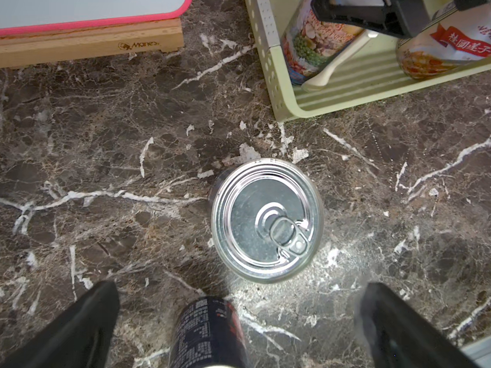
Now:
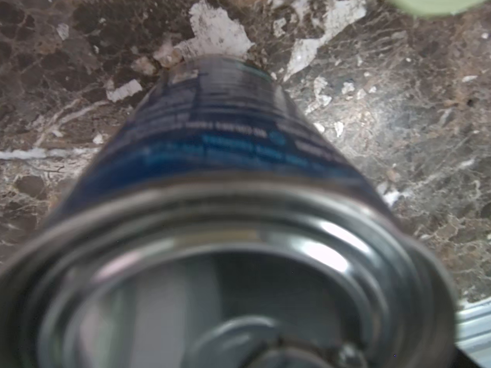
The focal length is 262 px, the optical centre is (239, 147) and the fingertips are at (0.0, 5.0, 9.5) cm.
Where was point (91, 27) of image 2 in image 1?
[199, 147]
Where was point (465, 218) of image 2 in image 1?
[381, 274]
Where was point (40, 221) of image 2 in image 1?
[137, 242]
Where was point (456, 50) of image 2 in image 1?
[348, 174]
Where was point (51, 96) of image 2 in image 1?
[173, 172]
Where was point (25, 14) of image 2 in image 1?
[175, 139]
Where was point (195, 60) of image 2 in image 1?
[238, 165]
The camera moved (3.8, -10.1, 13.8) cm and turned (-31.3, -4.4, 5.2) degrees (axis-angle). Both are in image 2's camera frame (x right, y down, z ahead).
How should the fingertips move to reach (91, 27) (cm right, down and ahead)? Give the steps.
Match in image 1: (199, 147)
Lens distortion: small
With the camera's turn undone = (199, 147) rotated by (31.3, 4.4, -5.2) degrees = (208, -8)
Disparity in x = 208 - 91 = 117 px
Pixels from centre = 208 - 239 = -31 px
Depth = (focal length · move right - pixels from centre · move ahead) / disparity = (262 · 3.8 - (-31) · 13.8) / 117 = (995.6 - (-427.8)) / 117 = 1423.4 / 117 = 12.2 cm
Right of the camera ≈ -7.0 cm
Down from the camera ≈ -5.2 cm
From the fingertips = (right, down, depth) - fingertips = (-7.0, -5.2, 12.2) - (0.0, 5.0, 9.5) = (-7.0, -10.2, 2.7) cm
Would the fingertips close on that exact spot? no
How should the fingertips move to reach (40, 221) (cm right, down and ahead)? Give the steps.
Match in image 1: (137, 242)
Lens distortion: small
With the camera's turn undone = (137, 242) rotated by (31.3, 4.4, -5.2) degrees = (166, 101)
Disparity in x = 166 - 40 = 126 px
Pixels from centre = 166 - 239 = -73 px
Depth = (focal length · move right - pixels from centre · move ahead) / disparity = (262 · 3.8 - (-73) · 13.8) / 126 = (995.6 - (-1007.4)) / 126 = 2003 / 126 = 15.9 cm
Right of the camera ≈ -12.1 cm
Down from the camera ≈ 4.2 cm
From the fingertips = (right, down, depth) - fingertips = (-12.1, 4.2, 15.9) - (0.0, 5.0, 9.5) = (-12.1, -0.8, 6.4) cm
Would the fingertips close on that exact spot? no
